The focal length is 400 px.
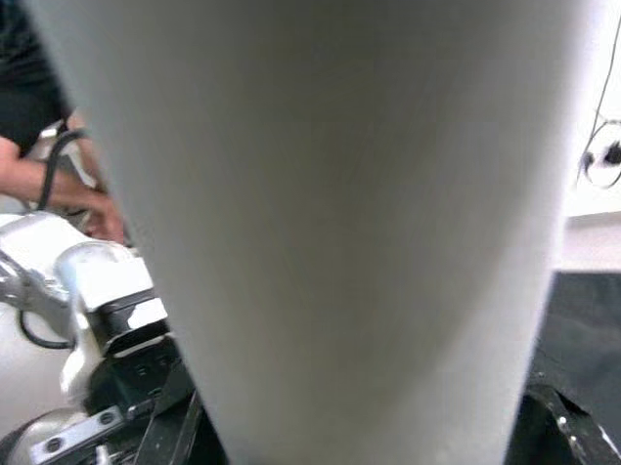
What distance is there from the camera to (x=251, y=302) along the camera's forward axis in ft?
0.173

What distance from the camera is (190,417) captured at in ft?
0.216

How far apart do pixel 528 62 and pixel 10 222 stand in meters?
0.347

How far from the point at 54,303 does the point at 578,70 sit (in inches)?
11.53

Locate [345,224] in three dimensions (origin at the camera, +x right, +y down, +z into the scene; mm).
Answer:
(4, -1, 45)

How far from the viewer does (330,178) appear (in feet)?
0.141

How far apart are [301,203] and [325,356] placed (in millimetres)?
22

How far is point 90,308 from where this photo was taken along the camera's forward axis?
199 mm

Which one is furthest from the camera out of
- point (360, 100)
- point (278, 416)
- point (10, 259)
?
point (10, 259)

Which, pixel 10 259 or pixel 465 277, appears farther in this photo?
pixel 10 259

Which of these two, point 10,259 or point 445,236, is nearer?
point 445,236

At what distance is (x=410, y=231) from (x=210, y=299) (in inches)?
1.16

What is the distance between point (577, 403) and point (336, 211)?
0.176 ft

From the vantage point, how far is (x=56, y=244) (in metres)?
0.276

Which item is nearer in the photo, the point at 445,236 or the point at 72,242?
the point at 445,236

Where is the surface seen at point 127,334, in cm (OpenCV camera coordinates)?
(-8.3, 4.6, 18.0)

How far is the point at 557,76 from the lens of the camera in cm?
4.1

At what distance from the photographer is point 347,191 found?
0.142 ft

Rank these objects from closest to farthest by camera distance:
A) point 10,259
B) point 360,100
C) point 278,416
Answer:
point 360,100, point 278,416, point 10,259

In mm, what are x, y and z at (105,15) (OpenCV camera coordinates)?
(-23, -24, 43)

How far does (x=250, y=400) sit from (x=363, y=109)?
1.83 inches

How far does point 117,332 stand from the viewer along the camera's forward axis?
0.586 feet

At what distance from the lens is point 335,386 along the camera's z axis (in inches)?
2.21
